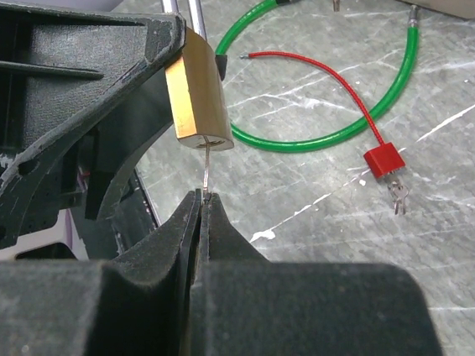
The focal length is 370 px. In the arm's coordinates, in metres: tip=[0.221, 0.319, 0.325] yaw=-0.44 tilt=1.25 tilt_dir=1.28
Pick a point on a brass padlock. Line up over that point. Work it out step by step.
Brass padlock: at (201, 123)
Where the gripper would land: (323, 253)
Gap right in the image ≈ 0.009 m (measured in the arm's xy plane; from this camera angle, the point appears left of the landing spot)
Gap up in the image ≈ 0.023 m
Image right, in the arm's axes = (cos(yaw), sin(yaw)) = (cos(-0.44), sin(-0.44)) = (0.905, -0.426)
Image up, in the arm's axes = (-sin(yaw), cos(yaw)) = (0.426, 0.905)
Move = gap right × image right + gap up × image up = 0.009 × (0.905, -0.426) + 0.023 × (0.426, 0.905) = (0.018, 0.017) m
Goal = tip + move = (0.221, 0.319) + (0.018, 0.017) = (0.239, 0.336) m
Distance to move = √(0.018² + 0.017²) = 0.025 m
Lined up to begin with (within 0.02 m)? 0.025 ≥ 0.02, so no
